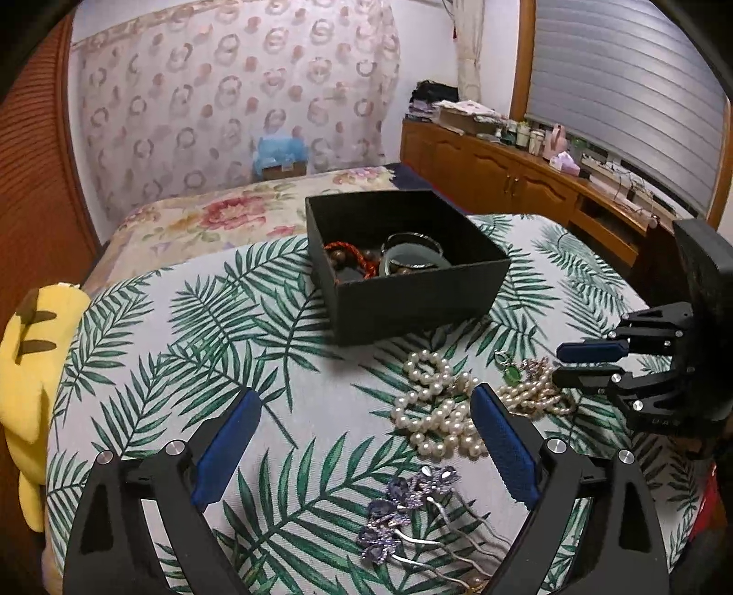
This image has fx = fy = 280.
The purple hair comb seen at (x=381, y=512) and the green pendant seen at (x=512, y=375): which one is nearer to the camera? purple hair comb
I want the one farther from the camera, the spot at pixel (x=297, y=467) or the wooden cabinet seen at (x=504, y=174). wooden cabinet seen at (x=504, y=174)
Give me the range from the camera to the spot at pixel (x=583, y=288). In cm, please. 26.2
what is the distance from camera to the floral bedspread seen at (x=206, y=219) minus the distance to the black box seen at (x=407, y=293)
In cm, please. 75.4
